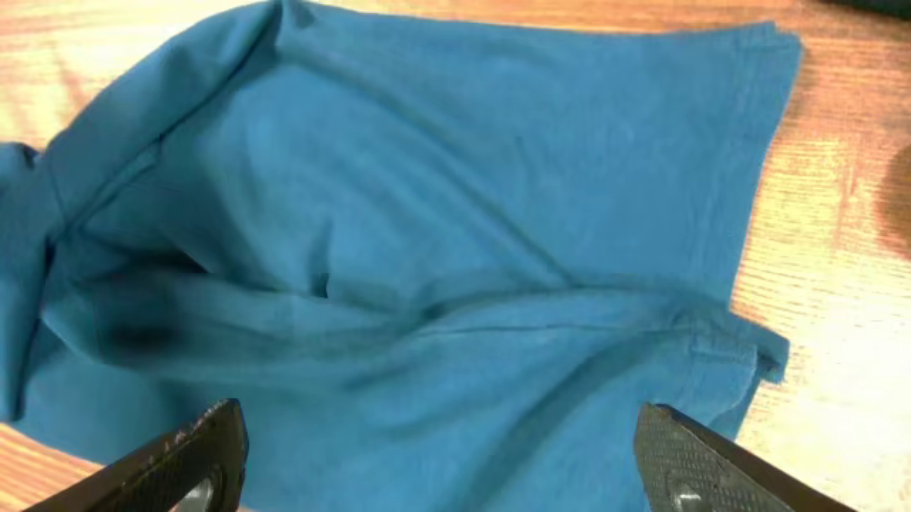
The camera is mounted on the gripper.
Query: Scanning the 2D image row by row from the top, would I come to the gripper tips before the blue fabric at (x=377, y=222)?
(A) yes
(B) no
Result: (B)
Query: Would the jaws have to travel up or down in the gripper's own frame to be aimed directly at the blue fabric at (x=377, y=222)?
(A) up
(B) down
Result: (B)
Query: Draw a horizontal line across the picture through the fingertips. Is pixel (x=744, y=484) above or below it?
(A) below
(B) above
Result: (A)
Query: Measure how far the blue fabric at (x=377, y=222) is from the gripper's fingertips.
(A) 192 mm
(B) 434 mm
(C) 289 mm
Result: (A)
